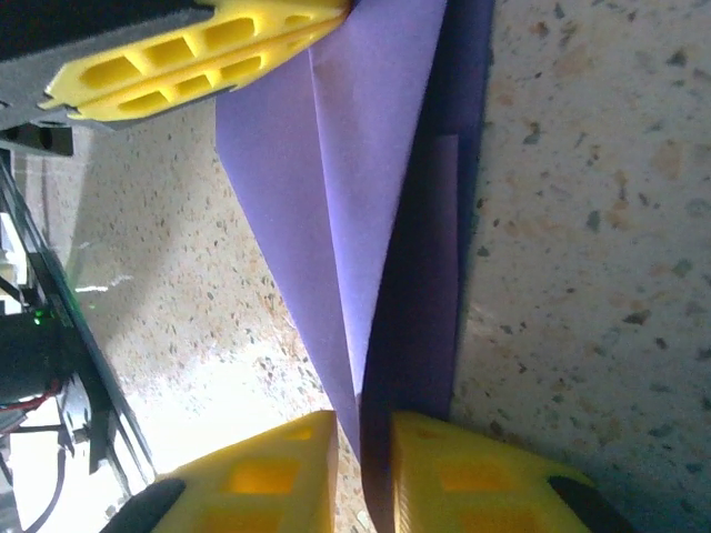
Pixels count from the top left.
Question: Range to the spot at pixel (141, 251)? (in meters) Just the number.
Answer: 0.202

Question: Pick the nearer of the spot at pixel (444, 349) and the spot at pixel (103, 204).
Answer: spot at pixel (444, 349)

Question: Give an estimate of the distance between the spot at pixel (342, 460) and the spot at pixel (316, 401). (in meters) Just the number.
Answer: 0.017

